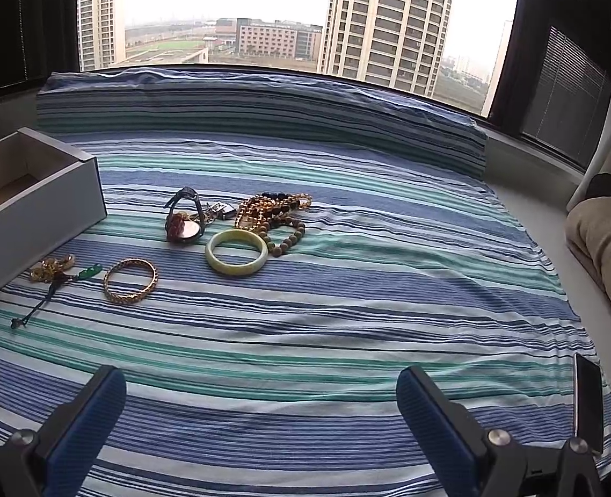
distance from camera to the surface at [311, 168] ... 615 mm
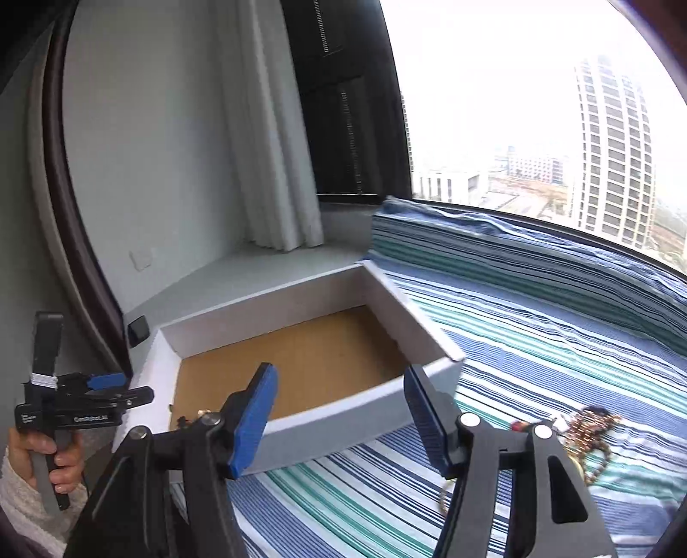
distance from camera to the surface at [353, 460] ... 292 mm
